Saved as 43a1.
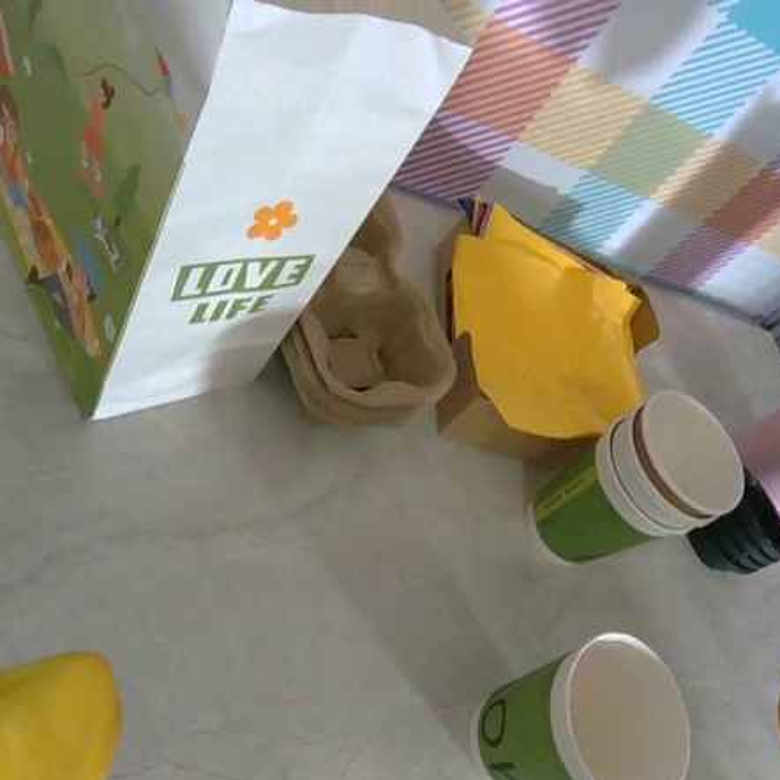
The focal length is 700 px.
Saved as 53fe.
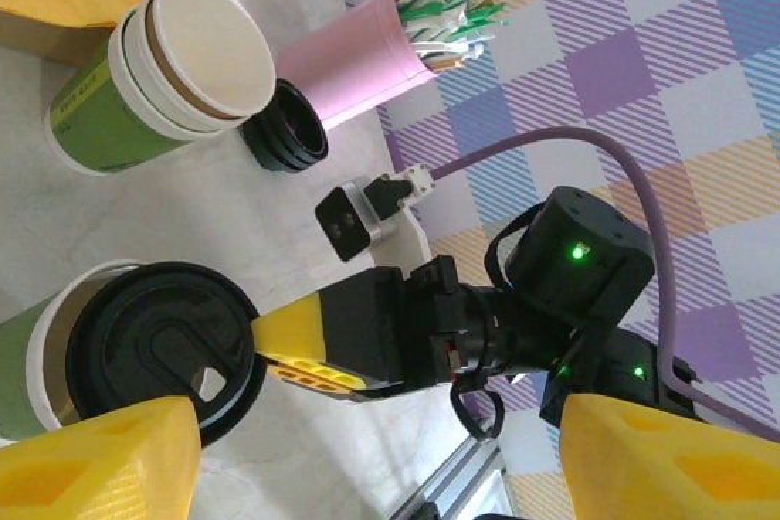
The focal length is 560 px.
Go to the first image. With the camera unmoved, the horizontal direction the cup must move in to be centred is left.
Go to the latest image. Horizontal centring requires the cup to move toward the right.
